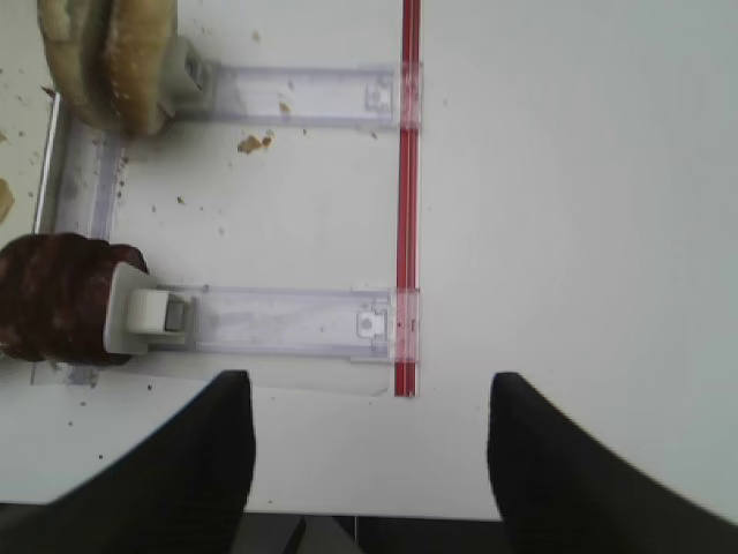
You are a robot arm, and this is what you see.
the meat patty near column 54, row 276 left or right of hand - Left.
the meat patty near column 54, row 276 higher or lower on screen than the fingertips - Higher.
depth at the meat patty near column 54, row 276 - 23.5 cm.
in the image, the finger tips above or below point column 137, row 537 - Above.
